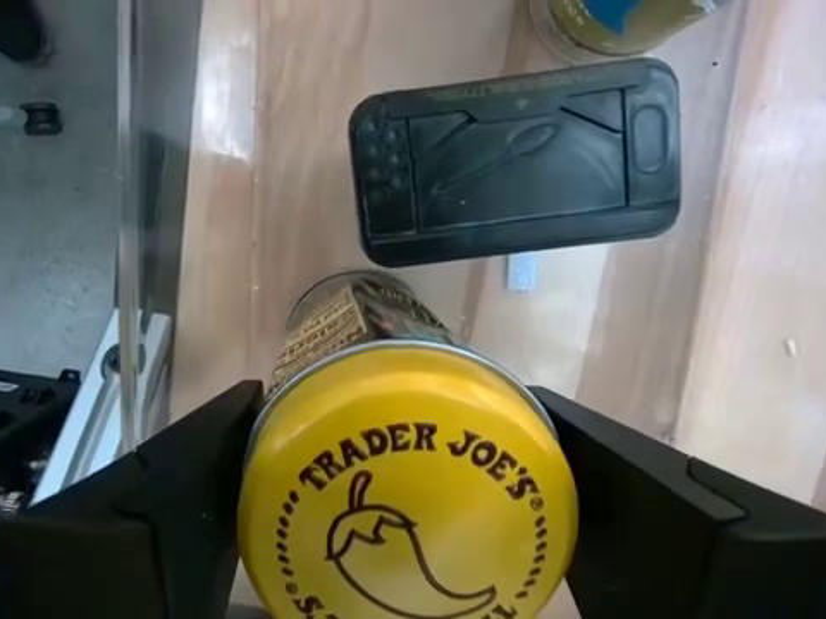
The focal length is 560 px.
Guess how far the yellow lid at pixel 408,501 is from the lens. Use cm. Round it.
Along the camera's viewing axis, the yellow lid at pixel 408,501 is 7 centimetres out.
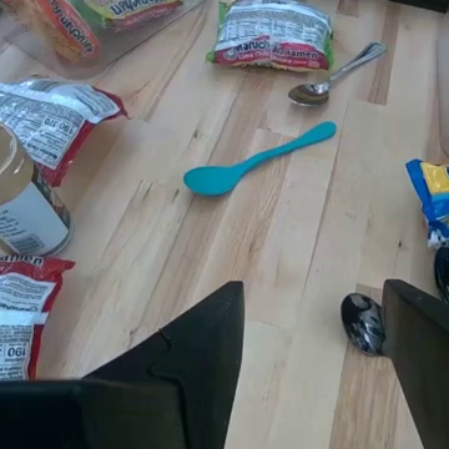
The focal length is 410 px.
Guess how far the teal spoon at pixel 260,159 is from the lens. Use cm. Round it.
Along the camera's viewing axis, the teal spoon at pixel 260,159 is 40 centimetres out.
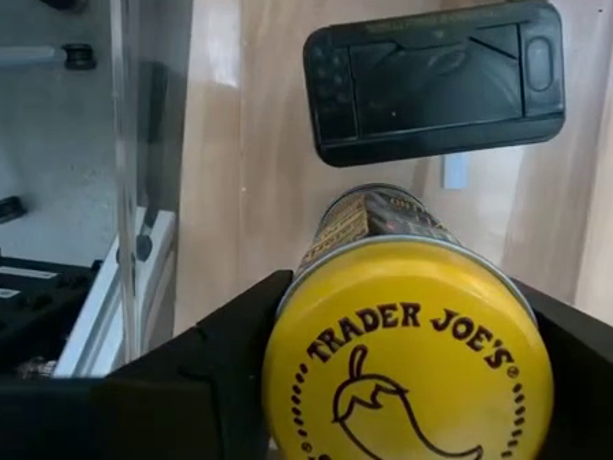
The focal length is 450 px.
Guess how far the upright yellow-lidded jar at pixel 407,365 is from the lens. Use cm. Round it.
Along the camera's viewing axis, the upright yellow-lidded jar at pixel 407,365 is 7 centimetres out.
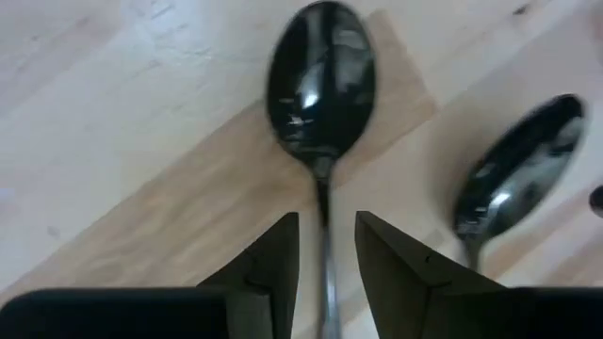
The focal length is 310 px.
Guess how far the dark spoon at pixel 321,80 is from the lens. Use cm. Round it.
Along the camera's viewing axis, the dark spoon at pixel 321,80 is 9 centimetres out.
